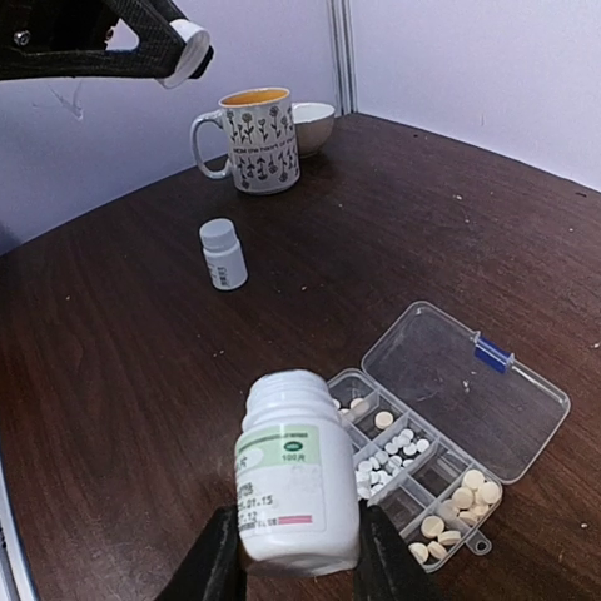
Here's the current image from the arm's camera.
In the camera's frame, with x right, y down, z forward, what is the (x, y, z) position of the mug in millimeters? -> (-43, -202, 450)
